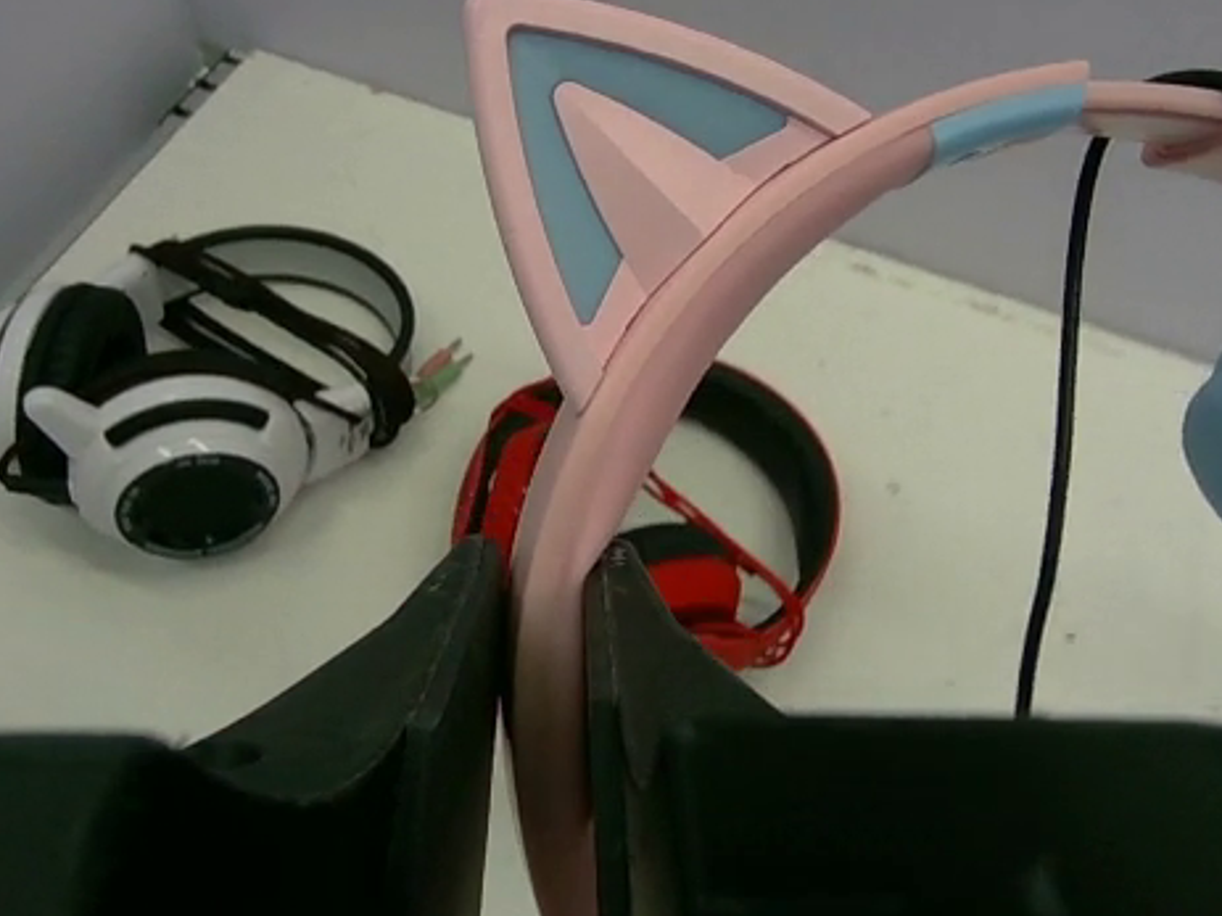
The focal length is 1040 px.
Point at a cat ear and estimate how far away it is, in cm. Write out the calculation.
Position in the image: (632, 128)
Endpoints: (468, 5), (701, 238)
Apparent span = sqrt((701 - 468)**2 + (238 - 5)**2) = 330 px
True span ~ 4.4 cm
Distance = focal length * true span / apparent span = 1040 * 4.4 / 330 = 13.9 cm
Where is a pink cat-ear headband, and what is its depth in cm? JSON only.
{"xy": [666, 167], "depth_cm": 13.7}
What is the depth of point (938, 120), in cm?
14.3
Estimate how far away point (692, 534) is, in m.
0.41
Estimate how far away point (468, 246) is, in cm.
58.9
